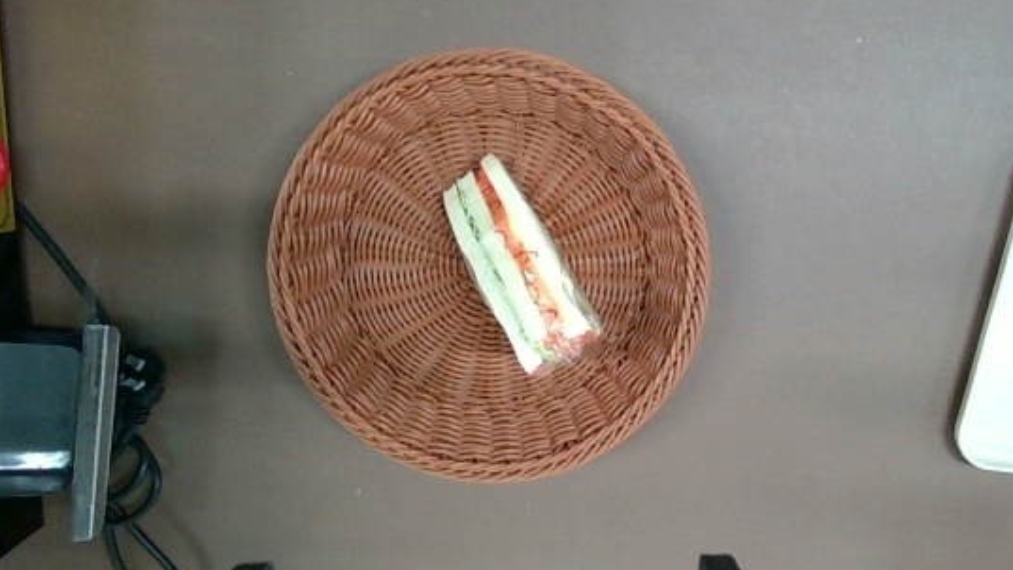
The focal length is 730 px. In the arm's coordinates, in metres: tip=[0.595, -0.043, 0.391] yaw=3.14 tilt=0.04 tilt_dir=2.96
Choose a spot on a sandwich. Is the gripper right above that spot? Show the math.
Sandwich: at (544, 316)
Spot straight below the gripper: (550, 302)
Offset right in the picture ≈ -0.004 m
Offset up in the picture ≈ -0.008 m
Picture right, in the arm's axes = (cos(yaw), sin(yaw)) = (cos(3.14), sin(3.14)) = (-1.000, 0.002)
Picture up, in the arm's axes = (-sin(yaw), cos(yaw)) = (-0.002, -1.000)
Move = offset right · picture right + offset up · picture up = -0.004 · (-1.000, 0.002) + (-0.008) · (-0.002, -1.000) = (0.004, 0.008) m
Goal = tip + move = (0.595, -0.043) + (0.004, 0.008) = (0.599, -0.035) m
Distance to move = √(0.004² + 0.008²) = 0.009 m
Lined up (within 0.02 m)? 0.009 < 0.02, so yes
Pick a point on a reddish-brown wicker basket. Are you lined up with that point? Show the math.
Reddish-brown wicker basket: at (389, 331)
Spot straight below the gripper: (550, 302)
Offset right in the picture ≈ -0.120 m
Offset up in the picture ≈ -0.034 m
Picture right, in the arm's axes = (cos(yaw), sin(yaw)) = (cos(3.14), sin(3.14)) = (-1.000, 0.002)
Picture up, in the arm's axes = (-sin(yaw), cos(yaw)) = (-0.002, -1.000)
Move = offset right · picture right + offset up · picture up = -0.120 · (-1.000, 0.002) + (-0.034) · (-0.002, -1.000) = (0.120, 0.034) m
Goal = tip + move = (0.595, -0.043) + (0.120, 0.034) = (0.715, -0.009) m
Distance to move = √(0.120² + 0.034²) = 0.125 m
Lined up (within 0.02 m)? 0.125 ≥ 0.02, so no
